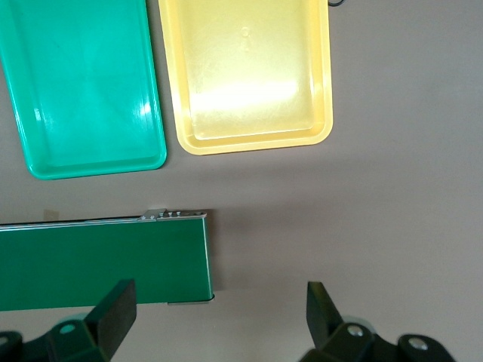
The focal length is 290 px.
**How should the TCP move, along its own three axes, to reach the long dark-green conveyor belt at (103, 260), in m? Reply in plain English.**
The TCP reaches the long dark-green conveyor belt at (103, 260) after a tool-frame translation of 0.226 metres to the left, 0.112 metres down and 0.324 metres forward.

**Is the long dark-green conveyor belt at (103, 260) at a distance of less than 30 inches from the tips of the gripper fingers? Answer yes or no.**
yes

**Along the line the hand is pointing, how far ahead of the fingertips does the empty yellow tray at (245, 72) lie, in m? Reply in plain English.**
The remaining forward travel before the fingers are even with the empty yellow tray at (245, 72) is 0.365 metres.

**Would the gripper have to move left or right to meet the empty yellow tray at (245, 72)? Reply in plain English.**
The empty yellow tray at (245, 72) is positioned to the gripper's right.

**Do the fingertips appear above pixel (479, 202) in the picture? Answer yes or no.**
No.

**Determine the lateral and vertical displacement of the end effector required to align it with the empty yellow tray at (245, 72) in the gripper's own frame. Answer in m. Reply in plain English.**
Aligning the claw with the empty yellow tray at (245, 72) in the gripper's frame takes 0.018 metres to the right and 0.209 metres up.

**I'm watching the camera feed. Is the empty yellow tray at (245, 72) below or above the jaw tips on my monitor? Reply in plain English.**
In the image, the empty yellow tray at (245, 72) is above the jaw tips.

